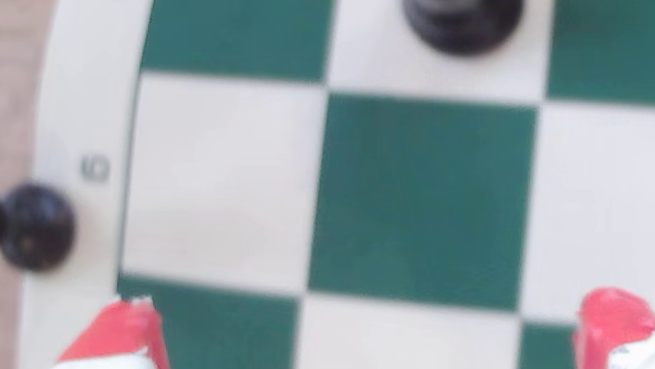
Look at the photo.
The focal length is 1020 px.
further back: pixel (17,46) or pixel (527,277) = pixel (17,46)
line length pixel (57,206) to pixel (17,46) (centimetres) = 4
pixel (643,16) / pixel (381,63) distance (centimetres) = 5
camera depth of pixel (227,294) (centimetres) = 18
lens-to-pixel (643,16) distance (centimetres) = 17
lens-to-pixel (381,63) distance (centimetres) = 18
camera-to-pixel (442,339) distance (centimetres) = 17
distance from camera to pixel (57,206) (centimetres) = 19
